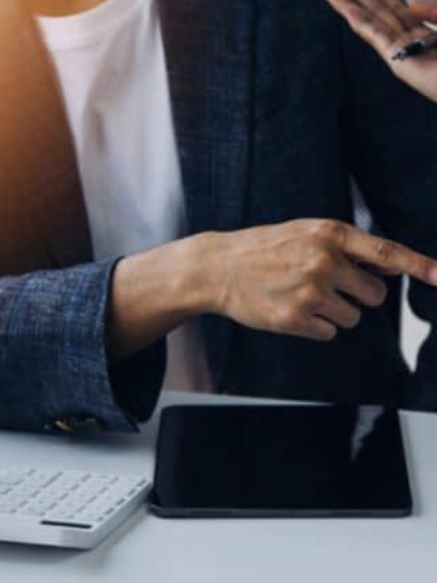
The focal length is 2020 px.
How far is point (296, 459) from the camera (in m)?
2.053
